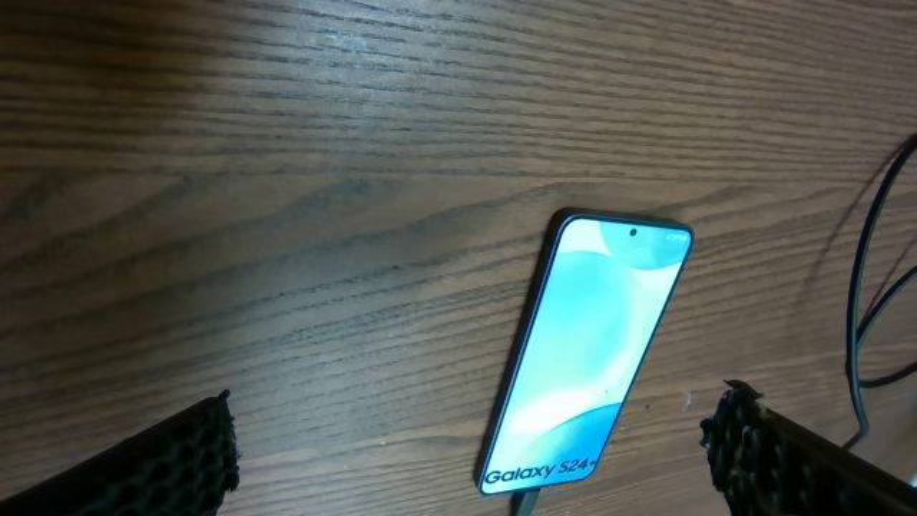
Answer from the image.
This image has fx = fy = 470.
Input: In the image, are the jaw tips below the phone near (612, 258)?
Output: yes
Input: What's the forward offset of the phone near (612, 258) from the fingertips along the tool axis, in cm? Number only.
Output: 11.2
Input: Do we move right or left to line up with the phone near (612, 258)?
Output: right
